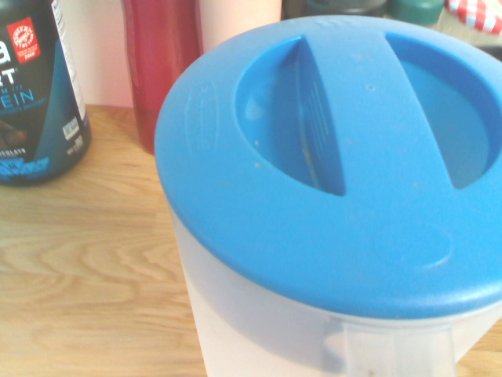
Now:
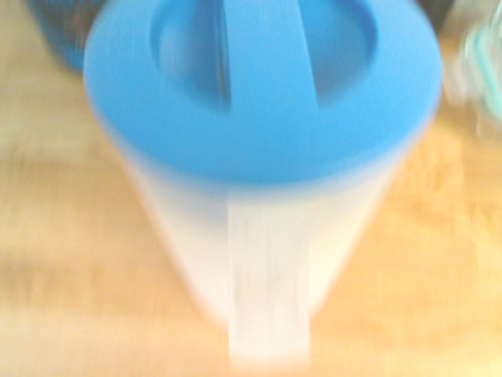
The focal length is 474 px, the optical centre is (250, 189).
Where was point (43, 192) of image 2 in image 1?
out of view
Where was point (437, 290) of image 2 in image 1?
out of view
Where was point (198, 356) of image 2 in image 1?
out of view
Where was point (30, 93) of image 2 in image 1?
out of view
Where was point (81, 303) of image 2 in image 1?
out of view
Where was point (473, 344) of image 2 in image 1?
out of view
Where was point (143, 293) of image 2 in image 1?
out of view
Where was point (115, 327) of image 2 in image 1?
out of view
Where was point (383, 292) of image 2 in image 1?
out of view
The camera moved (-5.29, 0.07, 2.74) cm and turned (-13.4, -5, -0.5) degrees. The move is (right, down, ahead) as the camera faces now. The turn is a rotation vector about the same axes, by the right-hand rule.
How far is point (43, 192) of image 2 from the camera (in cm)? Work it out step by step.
Same point in image 1: out of view, so can't triangulate
Depth by eye: about 40.8 cm
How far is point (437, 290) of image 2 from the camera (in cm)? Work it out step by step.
Same point in image 1: out of view, so can't triangulate
Depth by eye: about 37.6 cm
